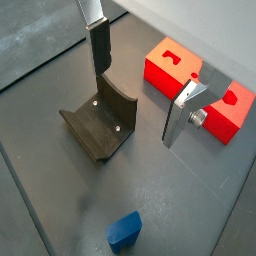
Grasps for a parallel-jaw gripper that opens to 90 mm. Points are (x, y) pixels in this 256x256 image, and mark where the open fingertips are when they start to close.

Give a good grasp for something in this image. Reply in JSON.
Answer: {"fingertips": [[118, 213], [129, 255]]}

